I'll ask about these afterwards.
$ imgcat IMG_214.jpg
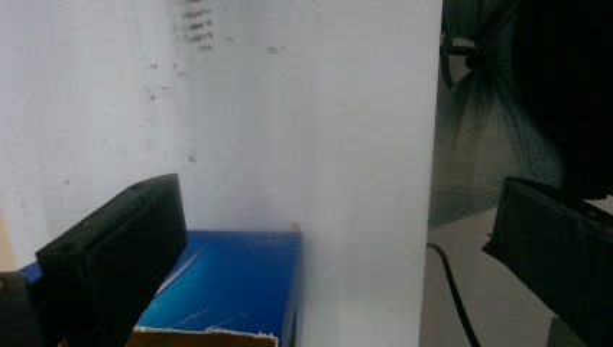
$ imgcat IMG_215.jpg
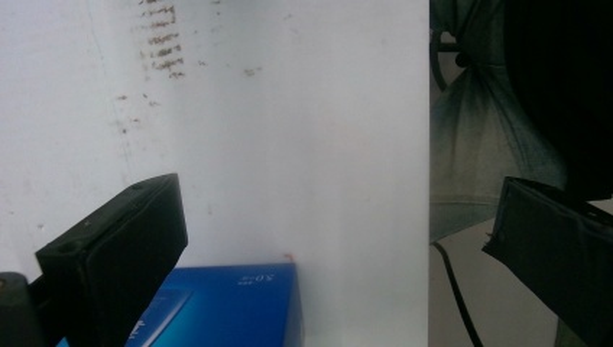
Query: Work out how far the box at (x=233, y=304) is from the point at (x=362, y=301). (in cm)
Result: 14.4 cm
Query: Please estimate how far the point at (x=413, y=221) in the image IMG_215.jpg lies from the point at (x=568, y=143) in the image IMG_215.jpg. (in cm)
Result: 21.2 cm
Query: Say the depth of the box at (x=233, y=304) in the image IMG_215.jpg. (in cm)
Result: 26.9 cm
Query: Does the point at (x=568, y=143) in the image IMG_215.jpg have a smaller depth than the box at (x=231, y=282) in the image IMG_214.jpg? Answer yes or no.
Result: No
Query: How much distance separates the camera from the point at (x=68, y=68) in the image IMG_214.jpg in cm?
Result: 33.1 cm
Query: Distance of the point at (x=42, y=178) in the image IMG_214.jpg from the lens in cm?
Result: 36.2 cm
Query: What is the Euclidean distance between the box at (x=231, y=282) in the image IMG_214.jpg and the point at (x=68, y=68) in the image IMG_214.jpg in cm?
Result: 28.8 cm
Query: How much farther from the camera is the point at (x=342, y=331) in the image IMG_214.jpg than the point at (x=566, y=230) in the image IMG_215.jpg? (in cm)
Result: 31.2 cm
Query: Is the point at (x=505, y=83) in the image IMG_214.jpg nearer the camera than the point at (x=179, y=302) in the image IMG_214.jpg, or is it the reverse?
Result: The point at (x=179, y=302) in the image IMG_214.jpg
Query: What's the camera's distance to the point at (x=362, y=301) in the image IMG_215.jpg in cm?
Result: 33.9 cm
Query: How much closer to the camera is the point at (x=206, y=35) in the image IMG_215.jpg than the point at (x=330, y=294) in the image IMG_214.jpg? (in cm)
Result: 8.8 cm
